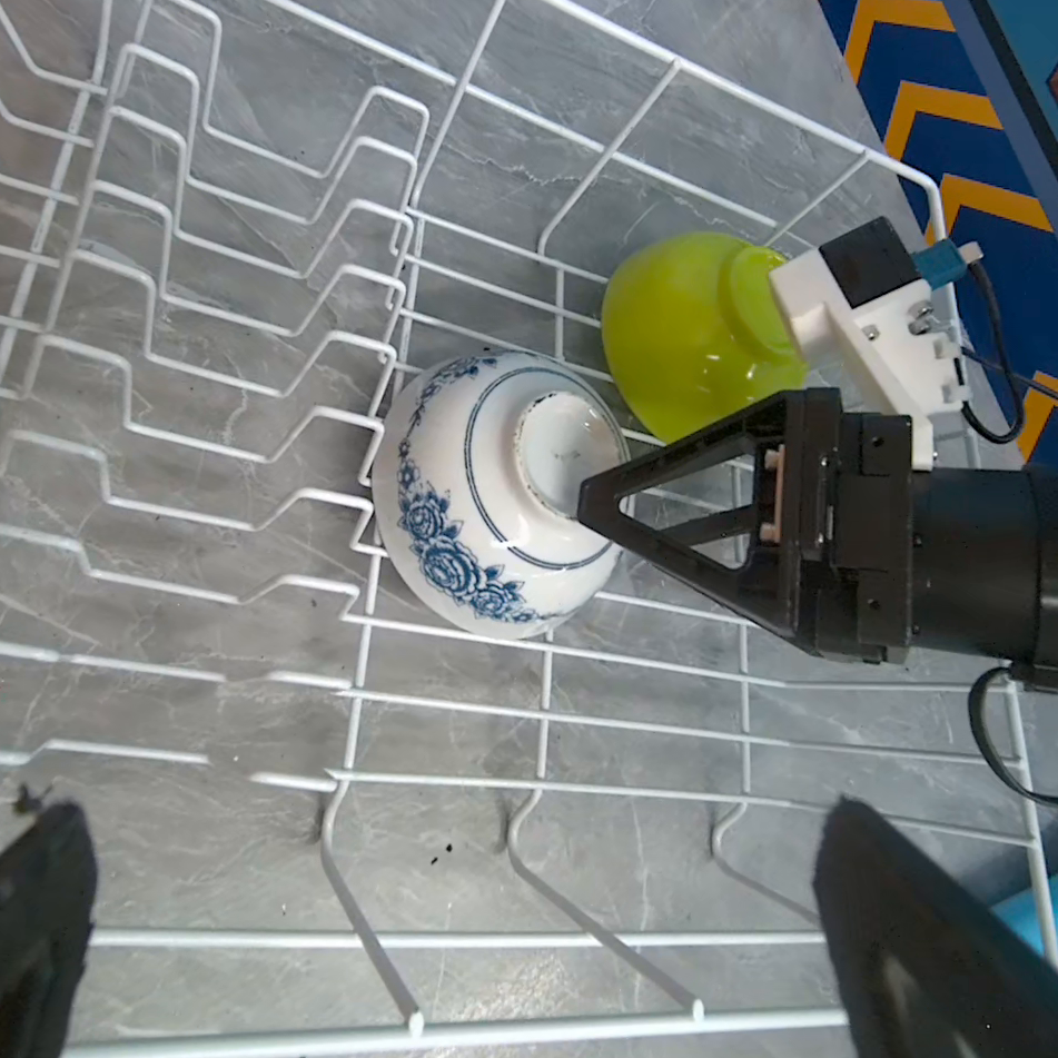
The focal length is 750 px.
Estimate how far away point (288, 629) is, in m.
0.301
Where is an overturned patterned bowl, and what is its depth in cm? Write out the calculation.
Position in the image: (462, 506)
Edges: (370, 484), (575, 499)
Apparent span = √((575 − 370)² + (499 − 484)²) = 206 px
Actual span ≈ 7.8 cm
Distance = focal length × actual span ÷ apparent span = 750 × 7.8 ÷ 206 = 28.4 cm
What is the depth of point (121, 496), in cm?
28.9
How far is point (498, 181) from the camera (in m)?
0.412
